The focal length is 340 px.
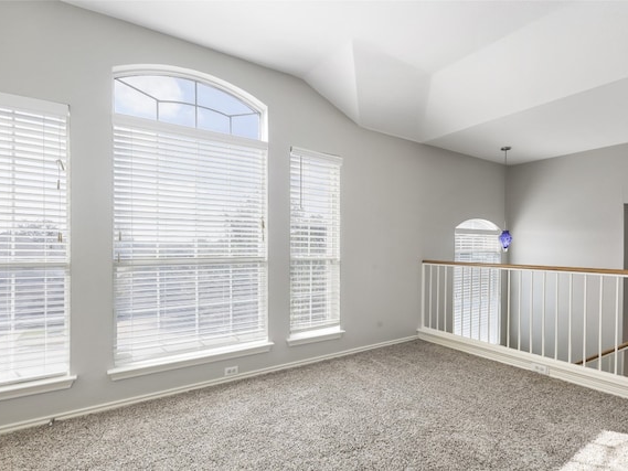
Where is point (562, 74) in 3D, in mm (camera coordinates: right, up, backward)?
(2104, 1365, -2831)

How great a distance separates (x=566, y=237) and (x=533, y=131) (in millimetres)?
1855

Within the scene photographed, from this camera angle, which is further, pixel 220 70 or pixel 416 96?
pixel 416 96

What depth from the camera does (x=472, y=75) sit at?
10.2 ft

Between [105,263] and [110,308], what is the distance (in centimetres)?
33

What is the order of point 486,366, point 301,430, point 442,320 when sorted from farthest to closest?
point 442,320
point 486,366
point 301,430

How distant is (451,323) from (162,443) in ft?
12.2

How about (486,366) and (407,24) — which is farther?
(486,366)

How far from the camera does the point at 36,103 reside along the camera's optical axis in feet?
7.44

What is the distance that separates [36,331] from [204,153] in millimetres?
1736

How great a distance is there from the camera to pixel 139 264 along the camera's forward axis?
261 centimetres

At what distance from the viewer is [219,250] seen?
2978 millimetres

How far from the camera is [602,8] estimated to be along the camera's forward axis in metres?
2.29

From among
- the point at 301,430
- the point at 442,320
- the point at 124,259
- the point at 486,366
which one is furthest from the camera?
the point at 442,320

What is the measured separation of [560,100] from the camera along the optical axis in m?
3.08

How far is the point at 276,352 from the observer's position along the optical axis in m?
3.22

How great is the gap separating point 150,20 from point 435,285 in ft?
13.5

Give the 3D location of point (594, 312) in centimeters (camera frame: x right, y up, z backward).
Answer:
(378, -104, -450)

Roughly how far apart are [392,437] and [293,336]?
57.5 inches

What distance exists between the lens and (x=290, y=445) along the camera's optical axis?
202 cm

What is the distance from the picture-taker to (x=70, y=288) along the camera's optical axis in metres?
2.35

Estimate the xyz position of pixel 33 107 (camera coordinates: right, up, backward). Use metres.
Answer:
(-1.84, 0.84, -2.25)
